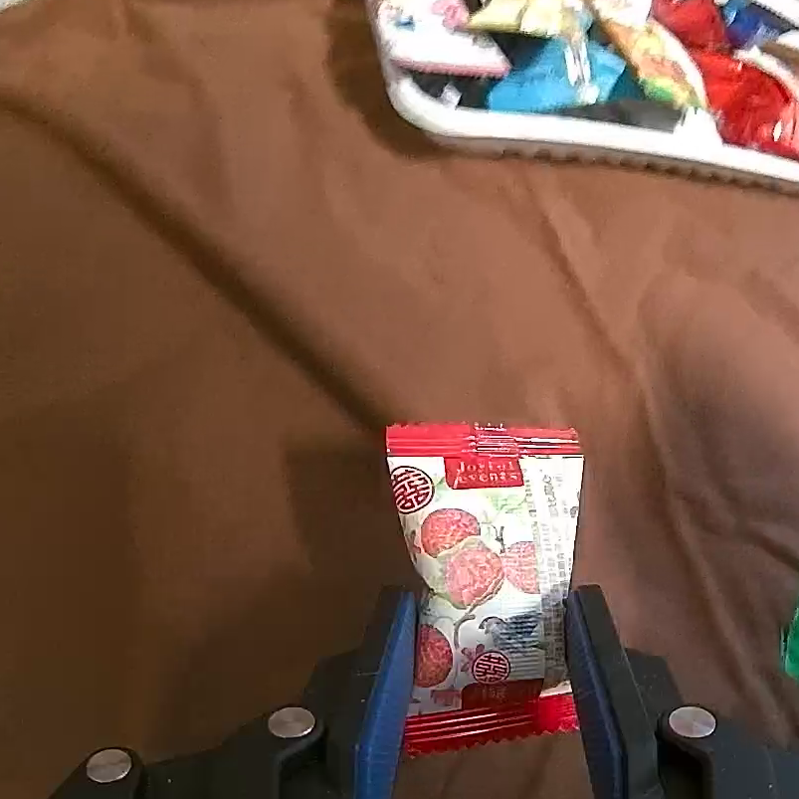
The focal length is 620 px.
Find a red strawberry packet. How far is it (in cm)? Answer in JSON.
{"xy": [489, 500], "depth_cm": 12.4}
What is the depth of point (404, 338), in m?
0.22
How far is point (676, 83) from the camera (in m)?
0.27
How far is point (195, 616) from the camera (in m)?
0.17
